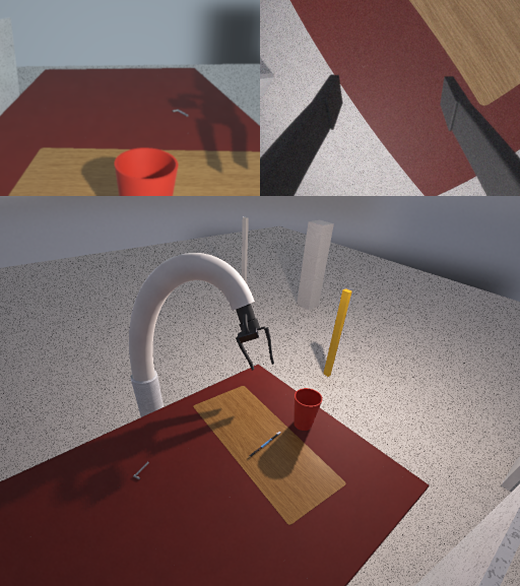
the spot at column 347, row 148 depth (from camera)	49.9 in.
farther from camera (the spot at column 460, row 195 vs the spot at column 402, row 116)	The spot at column 460, row 195.
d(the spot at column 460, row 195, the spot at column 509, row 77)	41.8 in.
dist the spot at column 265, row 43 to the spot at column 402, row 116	66.5 in.
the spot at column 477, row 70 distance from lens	7.9 in.
